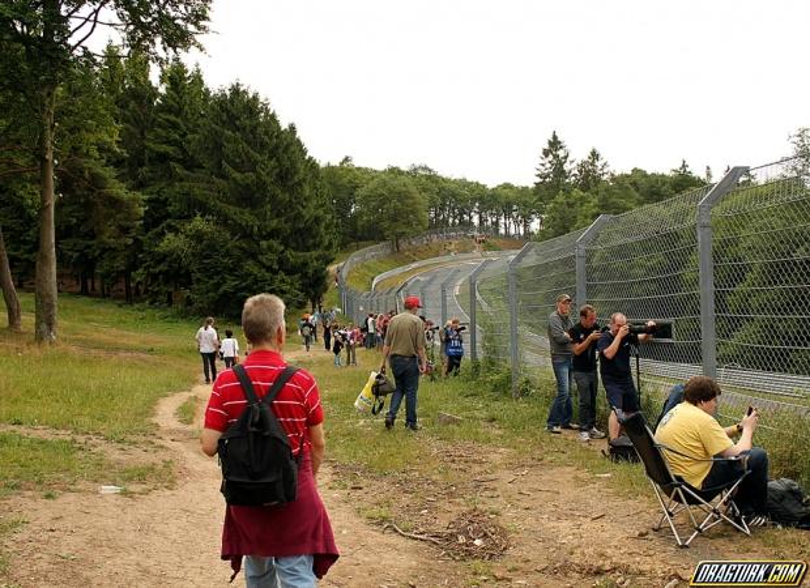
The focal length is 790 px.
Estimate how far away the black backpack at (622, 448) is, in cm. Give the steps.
Endpoints: (601, 451), (636, 451)
Actual span ≈ 34.6 cm
Span in the image = 636 - 601 = 35 px
Distance from the camera = focal length × actual span / span in the image = 790 × 34.6 / 35 = 781.0 cm
